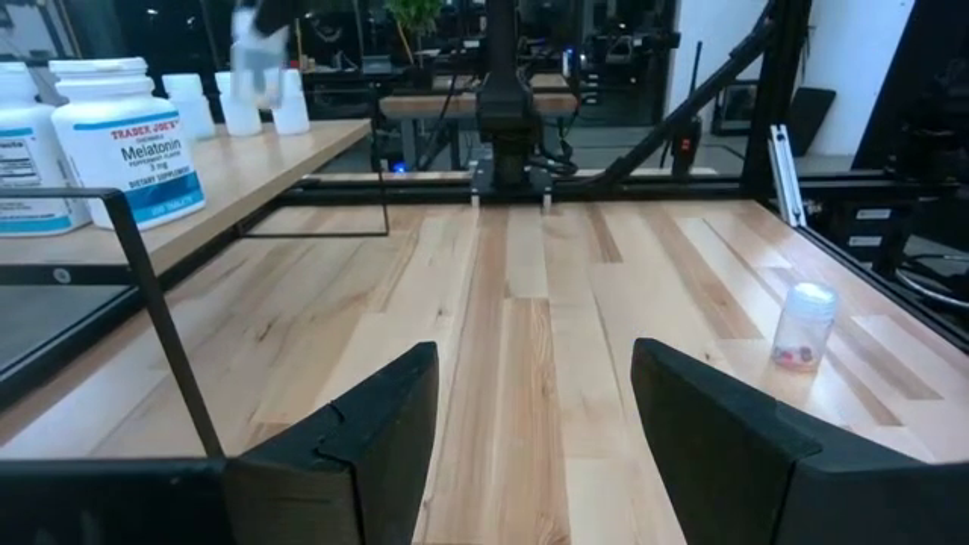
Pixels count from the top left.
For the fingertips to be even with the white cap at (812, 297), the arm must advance 22.9cm.
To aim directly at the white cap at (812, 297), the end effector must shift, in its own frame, down.
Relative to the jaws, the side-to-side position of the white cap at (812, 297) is 22.1cm right.
